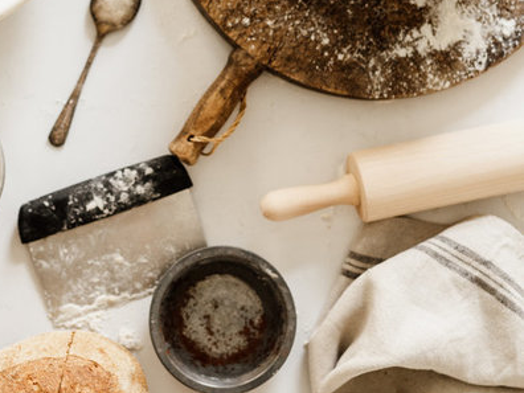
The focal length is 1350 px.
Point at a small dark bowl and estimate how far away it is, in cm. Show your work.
Location: (226, 323)
Opposite edges: (175, 262), (266, 379)
Size in the image = √((266 - 175)² + (379 - 262)²) = 148 px
Actual size ≈ 10.8 cm
Depth = focal length × actual size / size in the image = 1350 × 10.8 / 148 = 98.5 cm
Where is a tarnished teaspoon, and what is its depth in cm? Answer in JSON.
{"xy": [106, 21], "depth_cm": 100.3}
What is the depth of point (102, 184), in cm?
99.0
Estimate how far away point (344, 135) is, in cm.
101.6
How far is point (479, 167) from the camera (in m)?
0.960
